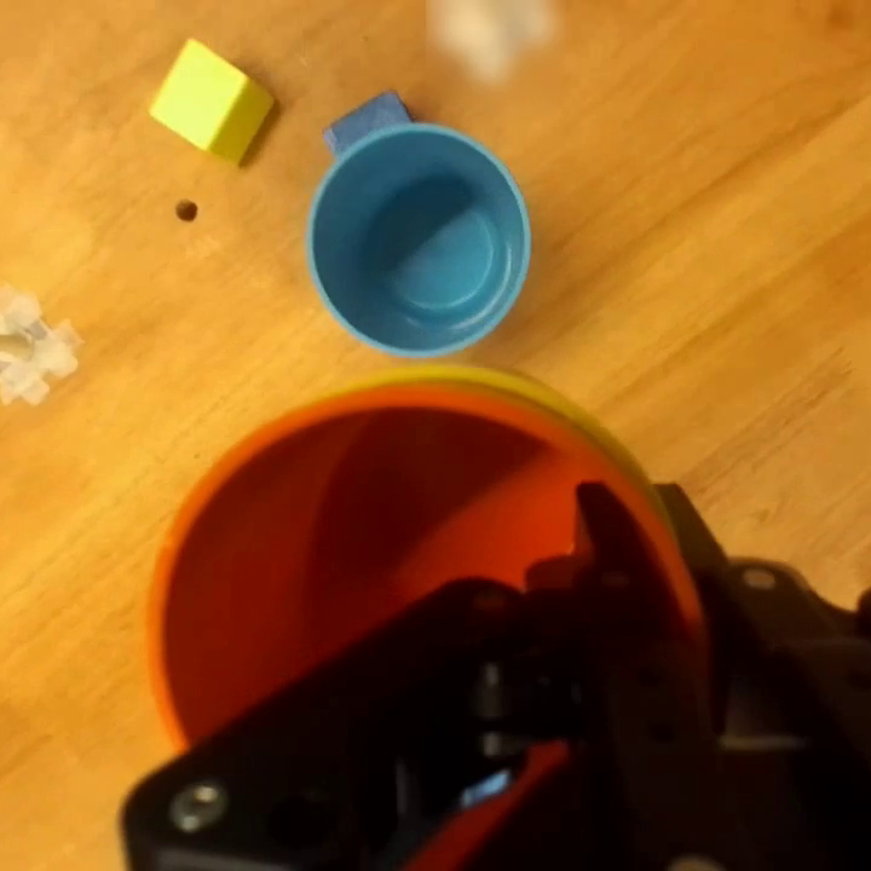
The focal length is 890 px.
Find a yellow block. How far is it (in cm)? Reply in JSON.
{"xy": [205, 102], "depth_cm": 35.3}
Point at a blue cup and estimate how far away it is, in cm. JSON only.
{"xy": [420, 241], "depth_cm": 38.5}
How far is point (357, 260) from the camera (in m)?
0.358
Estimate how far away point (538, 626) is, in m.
0.123
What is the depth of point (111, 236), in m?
0.394
